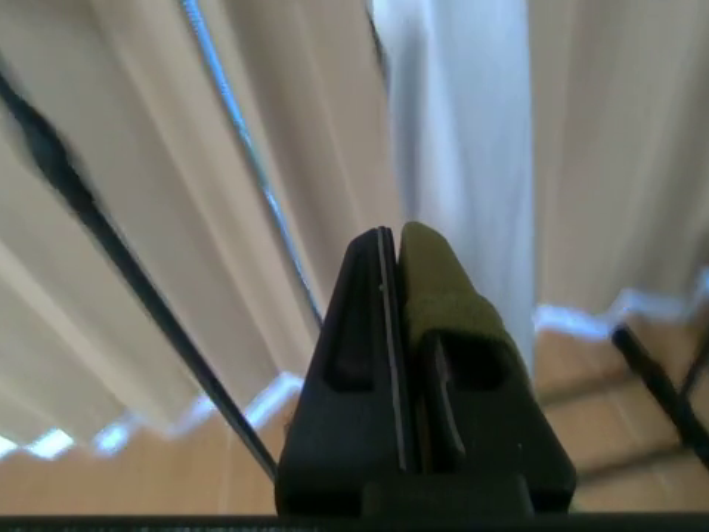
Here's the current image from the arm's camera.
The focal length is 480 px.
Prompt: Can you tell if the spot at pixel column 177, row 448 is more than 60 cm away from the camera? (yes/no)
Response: Yes.

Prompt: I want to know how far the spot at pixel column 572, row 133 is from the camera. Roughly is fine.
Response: Around 72 cm.

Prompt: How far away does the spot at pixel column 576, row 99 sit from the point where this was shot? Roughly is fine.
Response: Around 69 cm.

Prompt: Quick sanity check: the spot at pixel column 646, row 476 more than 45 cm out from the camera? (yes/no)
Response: Yes.

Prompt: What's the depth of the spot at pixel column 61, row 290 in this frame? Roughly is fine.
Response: Around 77 cm.

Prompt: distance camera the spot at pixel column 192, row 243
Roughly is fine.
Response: Around 77 cm.

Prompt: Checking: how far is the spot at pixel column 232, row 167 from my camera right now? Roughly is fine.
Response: Around 65 cm.

